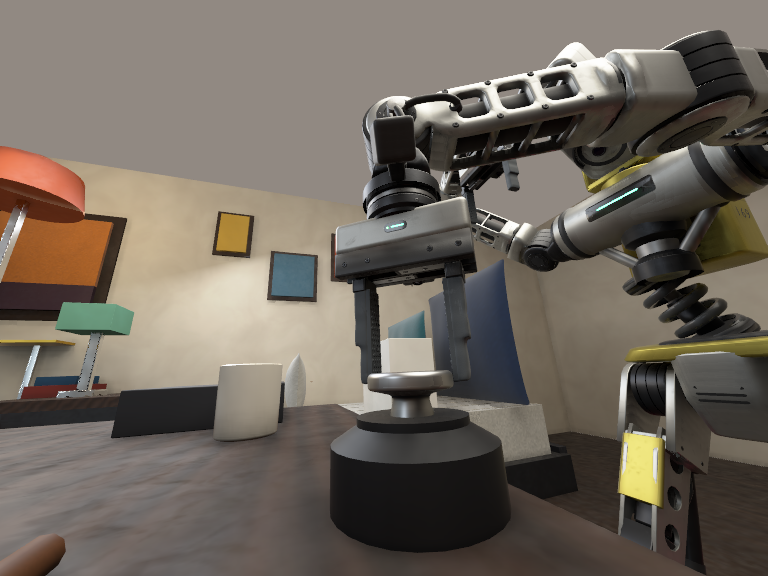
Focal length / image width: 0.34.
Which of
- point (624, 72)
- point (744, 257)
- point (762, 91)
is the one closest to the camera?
point (624, 72)

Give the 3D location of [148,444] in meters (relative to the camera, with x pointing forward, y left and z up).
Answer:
(0.378, 0.318, -0.211)

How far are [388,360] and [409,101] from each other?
1.361 metres

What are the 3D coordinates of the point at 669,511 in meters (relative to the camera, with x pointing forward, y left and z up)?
(0.479, -0.488, -0.382)

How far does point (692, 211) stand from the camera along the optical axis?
1.569 feet

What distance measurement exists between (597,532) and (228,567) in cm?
17.1

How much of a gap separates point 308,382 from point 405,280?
111.57 inches

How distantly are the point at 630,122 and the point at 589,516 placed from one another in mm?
2174

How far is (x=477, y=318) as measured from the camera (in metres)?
2.288

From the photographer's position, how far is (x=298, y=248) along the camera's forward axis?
3.176m

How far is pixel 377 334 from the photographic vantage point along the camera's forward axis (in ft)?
0.762

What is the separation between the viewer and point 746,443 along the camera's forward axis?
2.287m

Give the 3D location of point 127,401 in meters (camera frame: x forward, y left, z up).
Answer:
(0.450, 0.412, -0.182)

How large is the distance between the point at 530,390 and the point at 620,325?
50.50 inches

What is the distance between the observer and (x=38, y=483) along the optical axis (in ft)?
0.790

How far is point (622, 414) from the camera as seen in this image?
0.600 meters

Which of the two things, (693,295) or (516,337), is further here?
(516,337)

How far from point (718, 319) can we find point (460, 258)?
657 mm

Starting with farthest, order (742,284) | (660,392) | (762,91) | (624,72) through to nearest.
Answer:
(742,284), (660,392), (762,91), (624,72)

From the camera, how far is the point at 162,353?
2483mm

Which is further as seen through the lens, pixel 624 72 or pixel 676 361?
pixel 676 361

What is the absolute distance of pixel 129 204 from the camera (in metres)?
2.743

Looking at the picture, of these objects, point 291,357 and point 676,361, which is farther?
point 291,357
